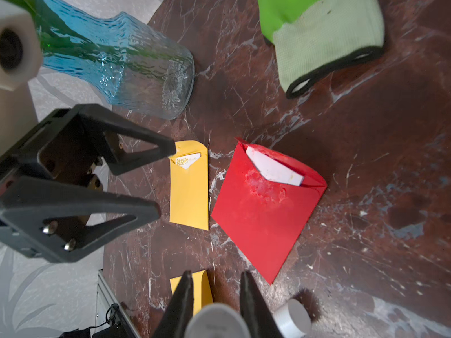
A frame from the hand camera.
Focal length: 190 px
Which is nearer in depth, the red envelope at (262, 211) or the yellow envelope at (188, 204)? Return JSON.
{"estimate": "red envelope"}
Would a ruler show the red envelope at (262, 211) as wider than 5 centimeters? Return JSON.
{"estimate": true}
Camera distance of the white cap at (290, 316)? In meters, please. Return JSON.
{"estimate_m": 0.158}
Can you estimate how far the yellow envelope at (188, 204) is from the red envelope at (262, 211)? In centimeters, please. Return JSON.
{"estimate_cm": 13.9}
